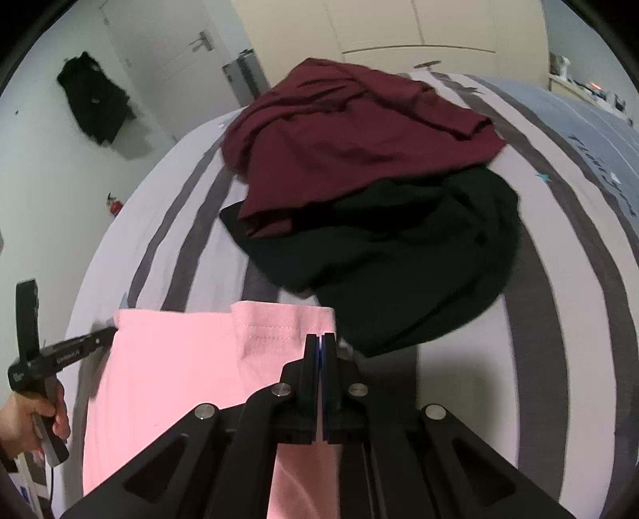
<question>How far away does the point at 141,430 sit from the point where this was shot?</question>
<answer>13.5cm</answer>
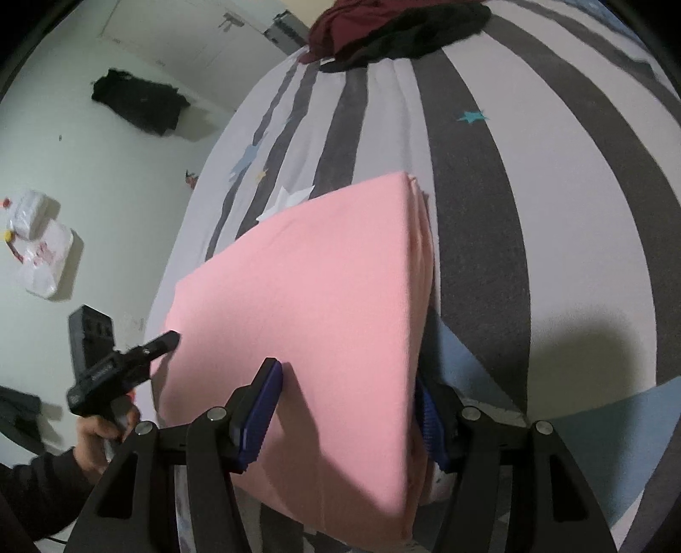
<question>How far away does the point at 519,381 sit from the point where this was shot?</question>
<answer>7.6cm</answer>
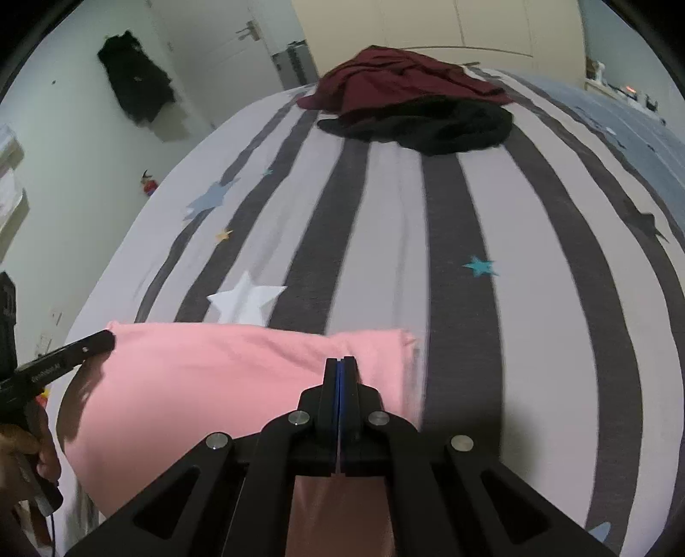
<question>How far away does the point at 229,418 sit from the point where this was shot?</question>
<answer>13.0cm</answer>
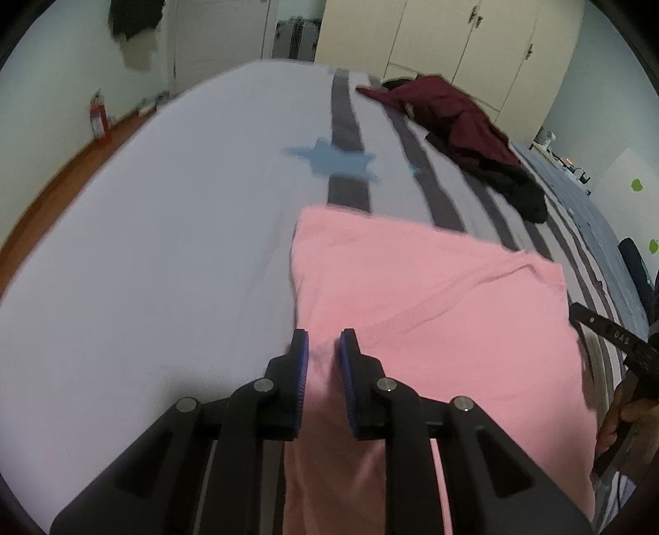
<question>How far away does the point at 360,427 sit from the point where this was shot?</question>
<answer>6.5cm</answer>
